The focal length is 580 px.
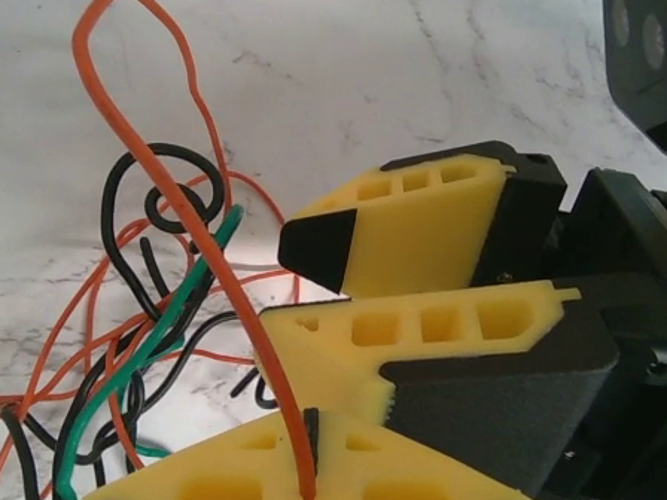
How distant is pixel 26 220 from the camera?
0.160 metres

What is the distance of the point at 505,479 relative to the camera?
4.27 inches

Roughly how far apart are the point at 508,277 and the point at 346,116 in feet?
0.321

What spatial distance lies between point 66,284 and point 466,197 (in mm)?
117

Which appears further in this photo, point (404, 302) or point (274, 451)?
point (404, 302)

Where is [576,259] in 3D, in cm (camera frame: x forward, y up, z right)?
(15.3, -0.3, 6.3)

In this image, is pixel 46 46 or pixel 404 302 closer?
pixel 404 302

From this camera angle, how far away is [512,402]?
9.9 centimetres

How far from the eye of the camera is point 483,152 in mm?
169

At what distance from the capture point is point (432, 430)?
0.103m

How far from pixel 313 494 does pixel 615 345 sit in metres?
0.060

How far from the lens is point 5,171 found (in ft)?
0.514

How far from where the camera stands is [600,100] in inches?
13.68

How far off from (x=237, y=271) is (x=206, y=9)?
8.9 cm

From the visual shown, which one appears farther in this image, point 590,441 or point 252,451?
point 590,441

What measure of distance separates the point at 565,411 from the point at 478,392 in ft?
0.050

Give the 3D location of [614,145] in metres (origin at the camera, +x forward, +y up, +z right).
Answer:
(0.359, 0.063, 0.169)

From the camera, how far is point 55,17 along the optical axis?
0.538 feet

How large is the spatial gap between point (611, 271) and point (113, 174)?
0.137m

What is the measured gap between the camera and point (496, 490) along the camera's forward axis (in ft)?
0.225

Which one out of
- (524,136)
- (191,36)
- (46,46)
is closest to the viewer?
(46,46)

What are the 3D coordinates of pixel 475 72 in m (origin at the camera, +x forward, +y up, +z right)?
(0.278, 0.083, 0.067)

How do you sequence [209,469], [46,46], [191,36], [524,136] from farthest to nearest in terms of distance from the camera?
[524,136] > [191,36] > [46,46] > [209,469]
